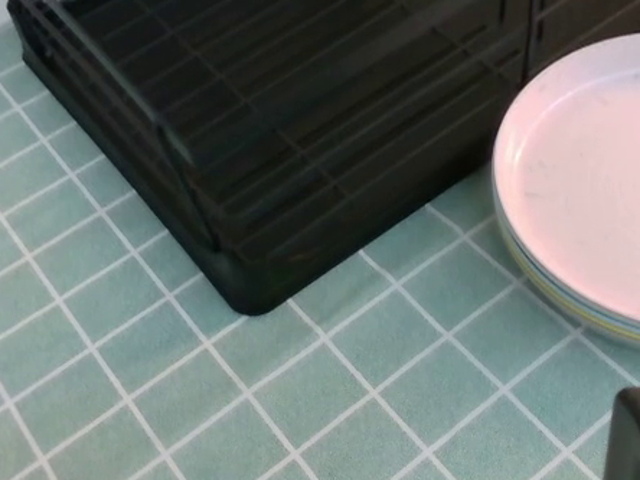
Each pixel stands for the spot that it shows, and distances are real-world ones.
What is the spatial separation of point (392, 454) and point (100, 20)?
35.9cm

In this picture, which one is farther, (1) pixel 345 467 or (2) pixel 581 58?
(2) pixel 581 58

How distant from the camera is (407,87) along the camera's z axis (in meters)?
0.526

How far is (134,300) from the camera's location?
46.4 centimetres

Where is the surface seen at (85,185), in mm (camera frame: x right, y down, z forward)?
(-136, -32, 516)

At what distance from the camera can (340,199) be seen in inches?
18.64

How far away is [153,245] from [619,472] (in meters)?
0.396

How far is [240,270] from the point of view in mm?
430

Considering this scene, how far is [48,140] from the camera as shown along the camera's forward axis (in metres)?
0.540

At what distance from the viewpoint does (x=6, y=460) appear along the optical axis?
1.372 feet

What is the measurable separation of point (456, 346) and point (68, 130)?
10.91 inches

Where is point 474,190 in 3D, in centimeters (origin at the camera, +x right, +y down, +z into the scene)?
(8.5, -2.7, 47.9)

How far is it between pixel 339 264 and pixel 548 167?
0.394 ft

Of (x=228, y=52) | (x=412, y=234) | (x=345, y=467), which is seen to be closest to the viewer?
(x=345, y=467)

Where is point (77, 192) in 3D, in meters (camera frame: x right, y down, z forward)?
(-0.140, -0.028, 0.513)

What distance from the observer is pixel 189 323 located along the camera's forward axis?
1.483 ft

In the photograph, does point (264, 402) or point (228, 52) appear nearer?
point (264, 402)

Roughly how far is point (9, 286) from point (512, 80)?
308mm

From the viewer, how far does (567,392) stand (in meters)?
0.405

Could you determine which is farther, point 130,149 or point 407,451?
point 130,149

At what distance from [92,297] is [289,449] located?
13.9 centimetres

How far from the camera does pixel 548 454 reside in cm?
38.9

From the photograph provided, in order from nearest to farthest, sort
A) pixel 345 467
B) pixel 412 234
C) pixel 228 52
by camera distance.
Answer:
pixel 345 467, pixel 412 234, pixel 228 52
